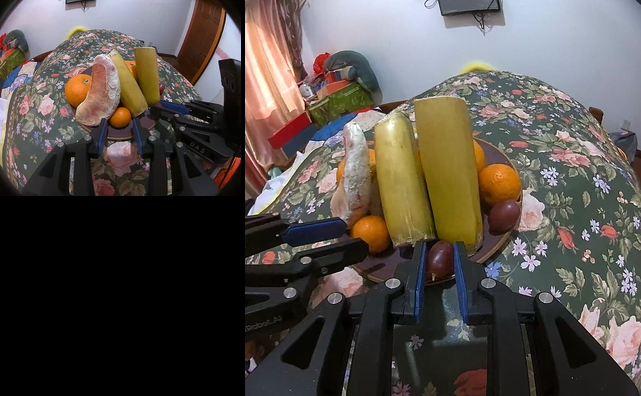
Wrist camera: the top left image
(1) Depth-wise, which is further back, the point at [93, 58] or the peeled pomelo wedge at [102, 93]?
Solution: The point at [93, 58]
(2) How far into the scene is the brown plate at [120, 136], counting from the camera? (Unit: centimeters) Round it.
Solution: Around 13 cm
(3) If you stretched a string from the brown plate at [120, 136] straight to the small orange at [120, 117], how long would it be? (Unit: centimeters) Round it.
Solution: Around 3 cm
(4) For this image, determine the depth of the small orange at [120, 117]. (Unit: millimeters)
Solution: Around 129 mm
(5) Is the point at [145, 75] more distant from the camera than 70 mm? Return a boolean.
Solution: True
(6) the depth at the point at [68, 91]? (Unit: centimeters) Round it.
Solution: Around 13 cm
